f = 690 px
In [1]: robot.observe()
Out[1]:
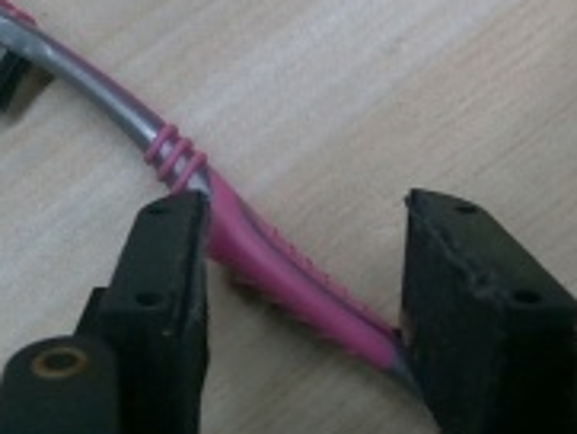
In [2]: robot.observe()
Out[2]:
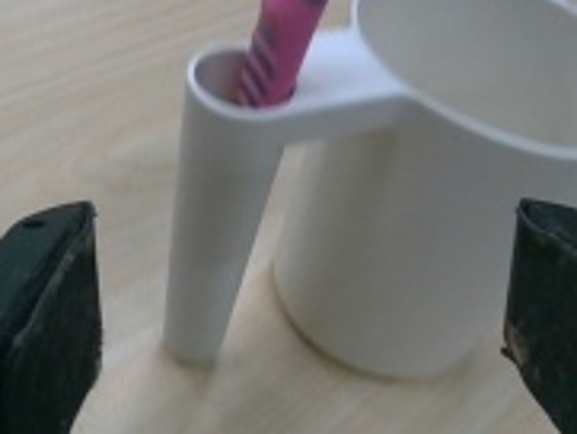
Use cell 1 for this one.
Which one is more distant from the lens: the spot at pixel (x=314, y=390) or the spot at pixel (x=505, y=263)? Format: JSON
{"result": "spot at pixel (x=314, y=390)"}
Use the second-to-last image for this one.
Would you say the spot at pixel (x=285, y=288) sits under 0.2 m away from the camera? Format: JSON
{"result": true}
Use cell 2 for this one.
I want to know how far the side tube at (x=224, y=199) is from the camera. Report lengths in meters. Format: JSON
{"result_m": 0.141}
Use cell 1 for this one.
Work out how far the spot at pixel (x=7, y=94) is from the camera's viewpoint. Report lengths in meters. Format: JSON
{"result_m": 0.123}
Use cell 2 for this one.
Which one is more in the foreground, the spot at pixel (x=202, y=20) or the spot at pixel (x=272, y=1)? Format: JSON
{"result": "spot at pixel (x=272, y=1)"}
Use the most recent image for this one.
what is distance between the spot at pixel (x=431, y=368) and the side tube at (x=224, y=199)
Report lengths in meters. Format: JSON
{"result_m": 0.102}
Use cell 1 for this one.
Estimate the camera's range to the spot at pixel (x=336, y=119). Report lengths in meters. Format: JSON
{"result_m": 0.123}
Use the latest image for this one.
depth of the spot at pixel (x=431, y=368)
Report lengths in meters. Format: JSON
{"result_m": 0.211}
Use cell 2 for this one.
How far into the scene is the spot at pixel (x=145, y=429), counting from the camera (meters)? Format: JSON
{"result_m": 0.183}
